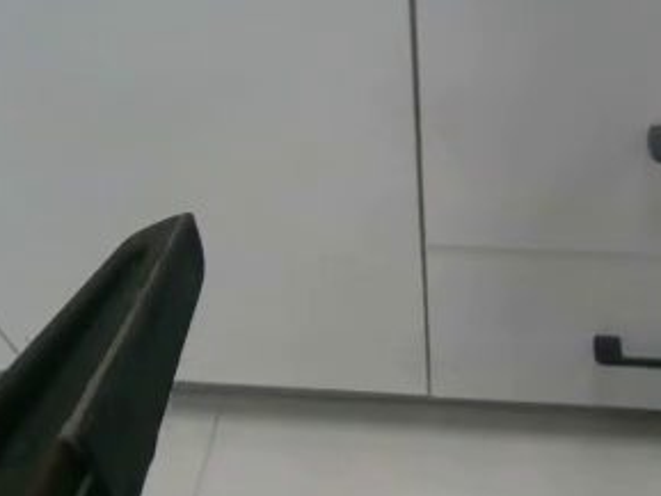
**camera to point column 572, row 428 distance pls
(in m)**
0.765 metres

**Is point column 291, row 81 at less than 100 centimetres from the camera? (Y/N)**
Y

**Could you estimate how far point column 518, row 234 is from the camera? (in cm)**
48.6 centimetres

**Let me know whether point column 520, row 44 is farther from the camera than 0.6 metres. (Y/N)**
N

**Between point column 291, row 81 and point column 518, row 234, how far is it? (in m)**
0.178 metres

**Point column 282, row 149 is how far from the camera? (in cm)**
47.3 centimetres

